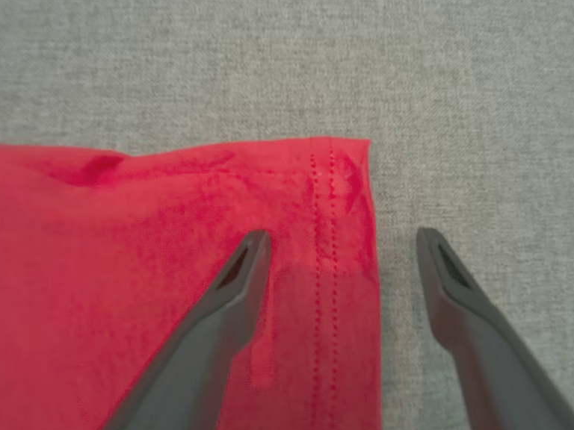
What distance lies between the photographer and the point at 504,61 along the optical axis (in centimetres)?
12.0

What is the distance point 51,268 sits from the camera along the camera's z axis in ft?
0.34

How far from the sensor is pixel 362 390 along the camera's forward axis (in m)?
0.10

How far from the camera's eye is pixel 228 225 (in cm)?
10.4

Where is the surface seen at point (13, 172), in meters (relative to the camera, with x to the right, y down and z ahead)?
(-0.074, -0.012, 0.106)

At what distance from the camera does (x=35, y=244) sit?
103mm

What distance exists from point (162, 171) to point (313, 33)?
0.07m

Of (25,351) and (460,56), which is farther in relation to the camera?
(460,56)

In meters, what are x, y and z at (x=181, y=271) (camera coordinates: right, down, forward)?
(-0.028, 0.015, 0.102)

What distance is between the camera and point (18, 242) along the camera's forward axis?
103 millimetres

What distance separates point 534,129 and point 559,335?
0.07 meters

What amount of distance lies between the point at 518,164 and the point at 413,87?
4.3 centimetres

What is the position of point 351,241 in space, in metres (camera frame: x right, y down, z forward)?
(0.018, 0.008, 0.103)

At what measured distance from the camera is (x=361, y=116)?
11.4 cm

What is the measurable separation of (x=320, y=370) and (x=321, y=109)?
0.251ft

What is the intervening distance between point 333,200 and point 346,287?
0.081 ft

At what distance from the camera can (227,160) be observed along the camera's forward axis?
0.352 feet

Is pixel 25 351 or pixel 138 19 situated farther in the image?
pixel 138 19

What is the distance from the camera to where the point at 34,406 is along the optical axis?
96 millimetres

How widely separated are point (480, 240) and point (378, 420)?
60 mm
